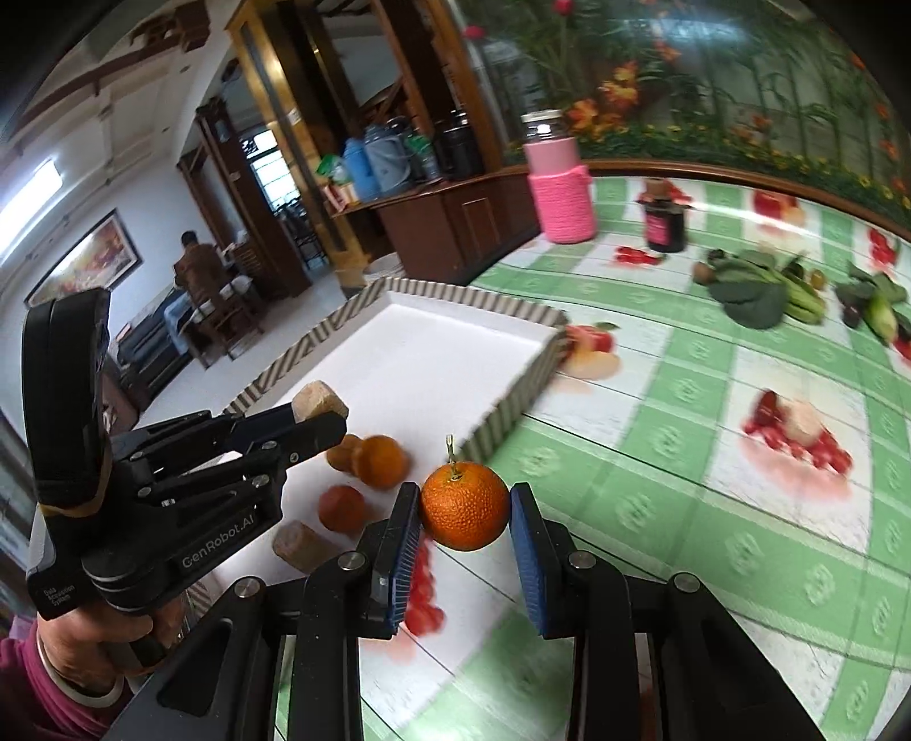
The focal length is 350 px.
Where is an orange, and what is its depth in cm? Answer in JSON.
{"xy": [463, 497], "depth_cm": 10.8}
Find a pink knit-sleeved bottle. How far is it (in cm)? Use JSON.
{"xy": [558, 178], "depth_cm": 36.1}
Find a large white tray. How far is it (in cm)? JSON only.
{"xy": [425, 361], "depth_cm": 30.7}
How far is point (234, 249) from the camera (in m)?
3.17
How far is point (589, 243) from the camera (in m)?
0.42
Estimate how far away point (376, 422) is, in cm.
27.1
